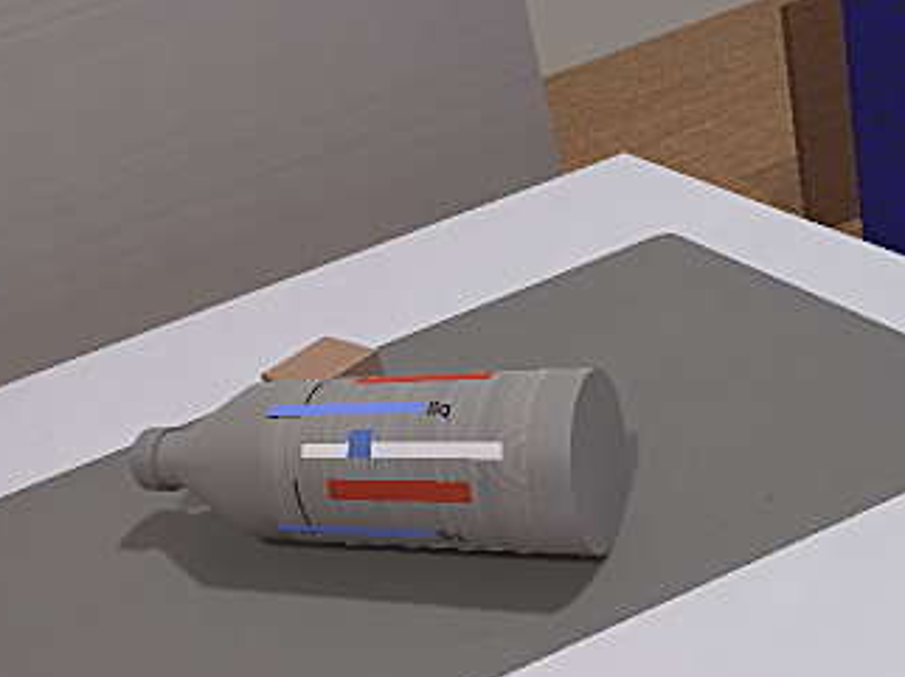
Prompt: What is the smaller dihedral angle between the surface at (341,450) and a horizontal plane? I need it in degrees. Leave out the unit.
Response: 49

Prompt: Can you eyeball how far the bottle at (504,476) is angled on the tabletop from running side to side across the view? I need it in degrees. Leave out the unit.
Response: 21

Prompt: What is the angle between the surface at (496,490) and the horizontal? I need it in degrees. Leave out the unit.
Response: 73

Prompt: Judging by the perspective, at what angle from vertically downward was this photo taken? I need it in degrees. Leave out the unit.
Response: 65

